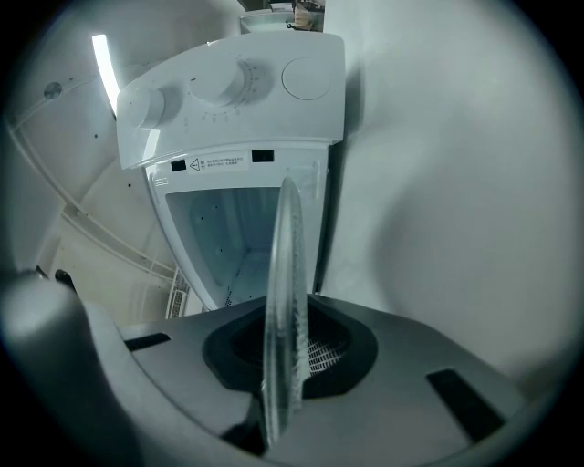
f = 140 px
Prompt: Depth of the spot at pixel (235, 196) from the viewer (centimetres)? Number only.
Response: 38.6

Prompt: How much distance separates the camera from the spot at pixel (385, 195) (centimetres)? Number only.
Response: 8.0

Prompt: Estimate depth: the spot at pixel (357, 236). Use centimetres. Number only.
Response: 12.2

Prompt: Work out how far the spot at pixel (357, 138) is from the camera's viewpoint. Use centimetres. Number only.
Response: 10.1

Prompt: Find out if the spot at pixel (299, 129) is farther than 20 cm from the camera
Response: no

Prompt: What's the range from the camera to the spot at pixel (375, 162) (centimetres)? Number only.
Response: 8.5

